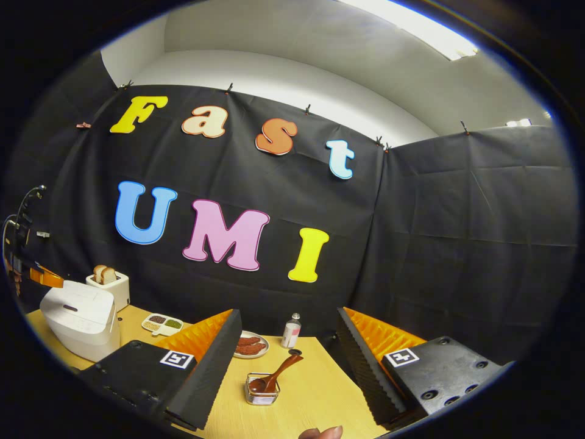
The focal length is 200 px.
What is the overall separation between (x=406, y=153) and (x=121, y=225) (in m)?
1.69

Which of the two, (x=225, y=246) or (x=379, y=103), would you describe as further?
(x=379, y=103)

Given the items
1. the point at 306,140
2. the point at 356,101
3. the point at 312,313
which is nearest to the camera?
the point at 312,313

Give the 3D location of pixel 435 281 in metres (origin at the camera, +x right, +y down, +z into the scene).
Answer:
(0.634, 0.307, 0.647)

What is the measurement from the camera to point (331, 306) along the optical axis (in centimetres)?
96.0

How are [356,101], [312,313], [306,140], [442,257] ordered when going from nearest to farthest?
[442,257]
[312,313]
[306,140]
[356,101]

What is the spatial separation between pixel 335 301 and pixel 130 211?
1.19m

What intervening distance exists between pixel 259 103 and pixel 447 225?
126.2 centimetres

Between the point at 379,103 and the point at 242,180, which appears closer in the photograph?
the point at 242,180

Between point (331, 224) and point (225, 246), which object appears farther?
point (331, 224)

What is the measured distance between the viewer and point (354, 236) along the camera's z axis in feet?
3.44

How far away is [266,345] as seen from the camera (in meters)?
0.61

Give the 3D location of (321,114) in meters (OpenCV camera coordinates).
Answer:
(0.219, -0.883, 1.238)

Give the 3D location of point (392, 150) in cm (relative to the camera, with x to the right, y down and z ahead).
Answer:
(70.2, -55.0, 115.5)

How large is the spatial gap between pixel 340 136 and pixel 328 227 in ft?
2.20

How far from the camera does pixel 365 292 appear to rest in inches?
37.23

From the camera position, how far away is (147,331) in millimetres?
460

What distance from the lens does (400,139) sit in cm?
149.7

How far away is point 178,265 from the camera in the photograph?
0.76m

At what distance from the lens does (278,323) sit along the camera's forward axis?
2.838 feet

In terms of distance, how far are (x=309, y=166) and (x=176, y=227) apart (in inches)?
29.72

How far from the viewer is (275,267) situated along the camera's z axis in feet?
2.93

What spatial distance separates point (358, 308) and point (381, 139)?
1395 millimetres
